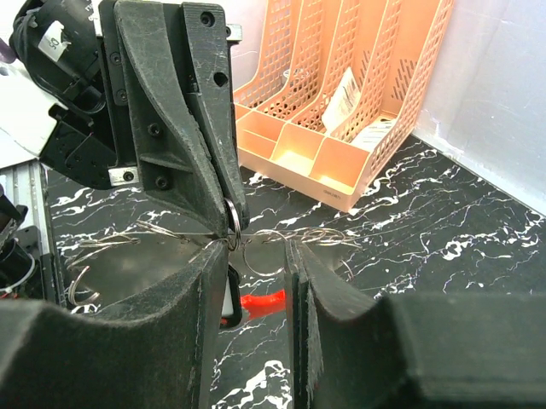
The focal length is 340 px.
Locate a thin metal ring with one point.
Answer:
(232, 223)

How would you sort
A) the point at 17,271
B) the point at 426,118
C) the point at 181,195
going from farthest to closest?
the point at 426,118 → the point at 17,271 → the point at 181,195

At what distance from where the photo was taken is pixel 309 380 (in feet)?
0.258

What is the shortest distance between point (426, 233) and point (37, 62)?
0.519 metres

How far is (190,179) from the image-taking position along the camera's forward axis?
0.162m

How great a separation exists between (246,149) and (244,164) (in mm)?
35

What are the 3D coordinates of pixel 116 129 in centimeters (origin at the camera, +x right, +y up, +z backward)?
(-9.0, 4.4, -19.0)

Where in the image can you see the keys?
(227,294)

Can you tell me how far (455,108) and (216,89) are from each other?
2.041 ft

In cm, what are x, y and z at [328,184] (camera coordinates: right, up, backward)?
(9.8, 4.1, -59.9)

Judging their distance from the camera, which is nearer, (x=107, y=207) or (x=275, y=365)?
(x=275, y=365)

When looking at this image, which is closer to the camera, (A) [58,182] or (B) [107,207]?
(B) [107,207]

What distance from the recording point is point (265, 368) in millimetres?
390

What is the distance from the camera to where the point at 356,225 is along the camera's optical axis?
1.775ft

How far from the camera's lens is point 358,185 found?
54.7 cm

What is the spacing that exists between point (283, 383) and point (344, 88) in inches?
21.96

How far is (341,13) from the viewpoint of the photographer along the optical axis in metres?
0.602

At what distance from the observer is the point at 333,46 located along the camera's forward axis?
62.5 centimetres

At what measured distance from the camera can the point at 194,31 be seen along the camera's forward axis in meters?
0.168
